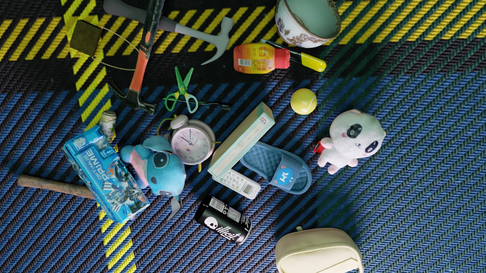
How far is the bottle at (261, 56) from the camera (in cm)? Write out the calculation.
Opposite edges: (233, 58), (289, 58)
Physical size parallel to the image plane ≈ 13.6 cm
Apparent size = 289 - 233 = 56 px
Focal length ≈ 350 px
Distance = focal length × physical size / apparent size = 350 × 13.6 / 56 = 85.0 cm
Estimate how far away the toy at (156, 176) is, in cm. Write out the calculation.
Opposite edges: (123, 146), (174, 217)
Physical size parallel to the image plane ≈ 22.1 cm
Apparent size = √((174 - 123)² + (217 - 146)²) = 87 px
Distance = focal length × physical size / apparent size = 350 × 22.1 / 87 = 88.9 cm
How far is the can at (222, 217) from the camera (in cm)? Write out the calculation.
Opposite edges: (199, 206), (248, 235)
Physical size parallel to the image plane ≈ 15.8 cm
Apparent size = √((248 - 199)² + (235 - 206)²) = 57 px
Distance = focal length × physical size / apparent size = 350 × 15.8 / 57 = 97.0 cm
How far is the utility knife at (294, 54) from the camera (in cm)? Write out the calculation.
Opposite edges: (261, 41), (325, 68)
Physical size parallel to the image plane ≈ 17.2 cm
Apparent size = √((325 - 261)² + (68 - 41)²) = 69 px
Distance = focal length × physical size / apparent size = 350 × 17.2 / 69 = 87.2 cm
